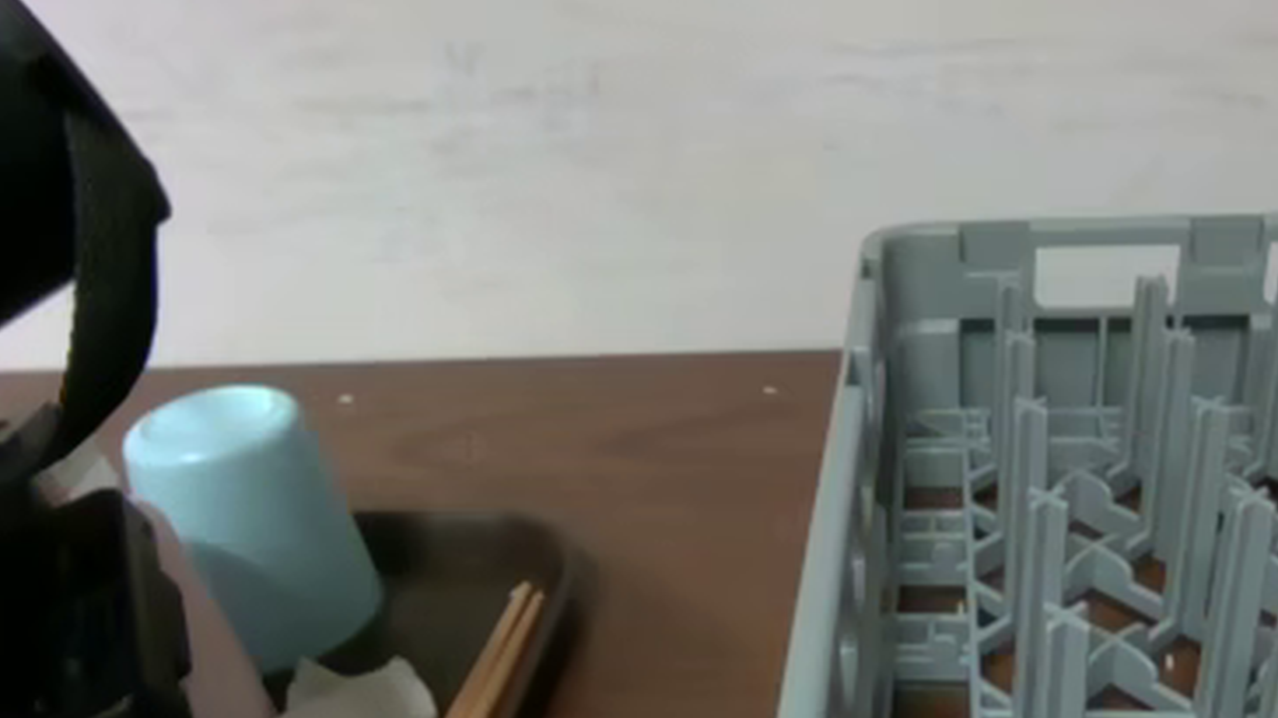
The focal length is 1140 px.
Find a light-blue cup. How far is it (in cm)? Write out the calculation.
Location: (229, 467)
Edge pixels: (189, 396), (317, 653)
Size in the image = sqrt((317 - 189)**2 + (653 - 396)**2) = 287 px
True size ~ 9.8 cm
Distance = focal length * true size / size in the image = 1140 * 9.8 / 287 = 38.9 cm
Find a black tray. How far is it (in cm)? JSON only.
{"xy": [453, 558], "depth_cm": 45.2}
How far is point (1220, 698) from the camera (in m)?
0.321
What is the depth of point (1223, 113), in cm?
54.2
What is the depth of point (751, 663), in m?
0.387
